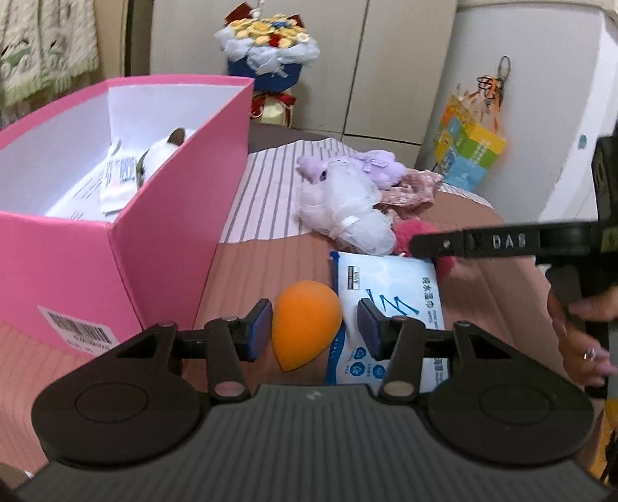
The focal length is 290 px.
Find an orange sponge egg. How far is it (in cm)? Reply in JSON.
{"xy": [308, 314], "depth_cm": 14.9}
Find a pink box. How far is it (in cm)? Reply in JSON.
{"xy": [108, 281], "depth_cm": 7.5}
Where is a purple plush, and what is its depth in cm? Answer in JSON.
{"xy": [378, 164], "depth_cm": 28.3}
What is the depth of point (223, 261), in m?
0.215
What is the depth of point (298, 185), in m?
0.323
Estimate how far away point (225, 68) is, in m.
0.790
